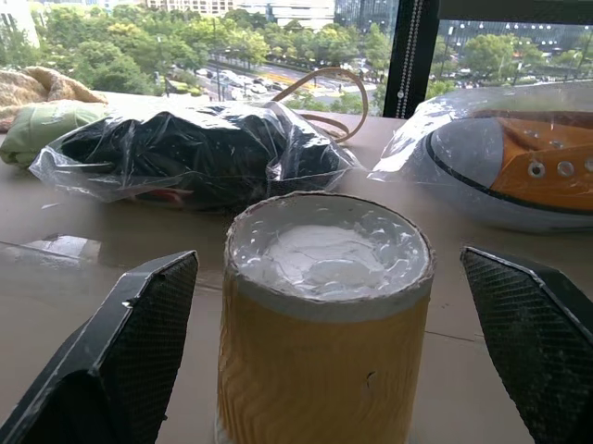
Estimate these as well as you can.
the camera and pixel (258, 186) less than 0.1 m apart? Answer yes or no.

No.

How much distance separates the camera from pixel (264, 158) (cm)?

Pixel (264, 158) sits about 22.7 cm away.

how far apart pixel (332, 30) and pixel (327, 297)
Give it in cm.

Roughly 96.3 cm in a straight line.

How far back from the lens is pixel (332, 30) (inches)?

Its depth is about 35.5 in.

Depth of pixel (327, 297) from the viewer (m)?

It's about 0.077 m away.

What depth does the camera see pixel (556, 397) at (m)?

I'd say 0.063 m.

